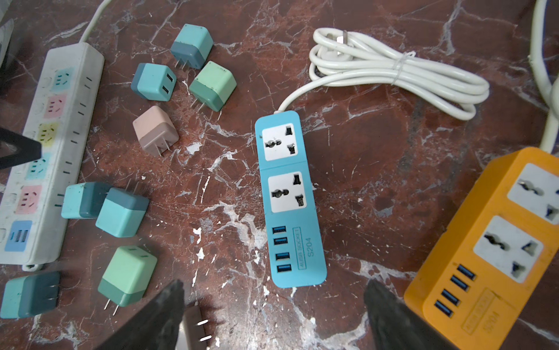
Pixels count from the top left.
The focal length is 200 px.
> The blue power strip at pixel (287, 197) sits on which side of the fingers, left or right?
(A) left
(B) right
B
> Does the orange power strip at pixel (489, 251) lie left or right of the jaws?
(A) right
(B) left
A
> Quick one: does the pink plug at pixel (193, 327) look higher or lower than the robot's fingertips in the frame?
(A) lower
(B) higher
A
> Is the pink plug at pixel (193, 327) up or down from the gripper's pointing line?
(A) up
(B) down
B
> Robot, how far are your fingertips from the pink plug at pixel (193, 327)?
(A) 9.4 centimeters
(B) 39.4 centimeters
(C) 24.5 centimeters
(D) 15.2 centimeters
D
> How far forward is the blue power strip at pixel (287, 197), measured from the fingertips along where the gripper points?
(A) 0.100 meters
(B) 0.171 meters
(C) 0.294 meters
A
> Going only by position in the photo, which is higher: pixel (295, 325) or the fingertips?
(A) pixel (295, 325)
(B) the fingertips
B
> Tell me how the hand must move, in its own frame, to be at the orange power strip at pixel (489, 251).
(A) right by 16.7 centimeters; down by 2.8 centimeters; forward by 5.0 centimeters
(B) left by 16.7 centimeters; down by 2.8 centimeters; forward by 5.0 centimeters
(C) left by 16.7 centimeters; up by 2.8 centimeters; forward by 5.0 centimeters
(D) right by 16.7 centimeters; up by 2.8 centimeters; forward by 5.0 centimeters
A
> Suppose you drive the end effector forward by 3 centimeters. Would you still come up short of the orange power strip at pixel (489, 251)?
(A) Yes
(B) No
A
